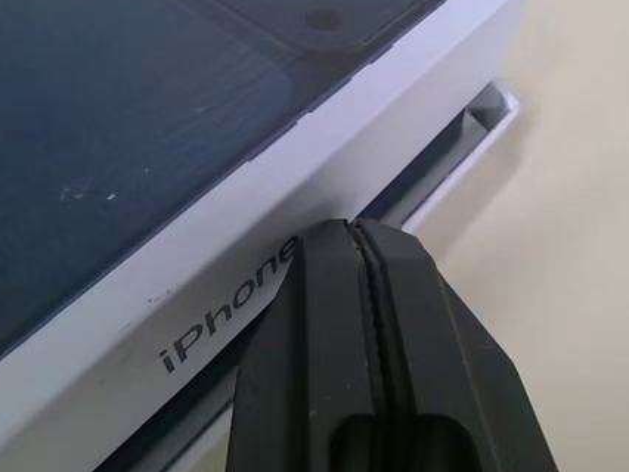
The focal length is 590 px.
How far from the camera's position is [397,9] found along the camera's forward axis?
109mm

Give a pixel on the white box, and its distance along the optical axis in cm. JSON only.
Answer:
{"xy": [479, 137], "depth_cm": 13.8}

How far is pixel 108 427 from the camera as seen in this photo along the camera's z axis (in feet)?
0.277

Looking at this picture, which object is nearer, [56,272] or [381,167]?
[56,272]

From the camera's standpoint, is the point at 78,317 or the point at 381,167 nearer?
the point at 78,317

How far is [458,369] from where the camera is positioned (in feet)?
0.203

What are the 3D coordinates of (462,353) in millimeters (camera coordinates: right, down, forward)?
(16, 13, 64)

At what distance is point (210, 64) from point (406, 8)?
40 millimetres

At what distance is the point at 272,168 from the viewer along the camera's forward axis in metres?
0.087

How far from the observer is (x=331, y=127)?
9.1cm

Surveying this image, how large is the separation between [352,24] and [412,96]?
0.018 meters

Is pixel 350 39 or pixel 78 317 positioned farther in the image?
pixel 350 39

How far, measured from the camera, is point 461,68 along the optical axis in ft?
0.375

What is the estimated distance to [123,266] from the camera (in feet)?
0.254

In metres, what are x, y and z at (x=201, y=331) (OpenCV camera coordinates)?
(-0.017, 0.014, 0.089)

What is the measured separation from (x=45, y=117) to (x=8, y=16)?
0.088 feet

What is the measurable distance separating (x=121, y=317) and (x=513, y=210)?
0.110 m

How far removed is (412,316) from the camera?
67 mm
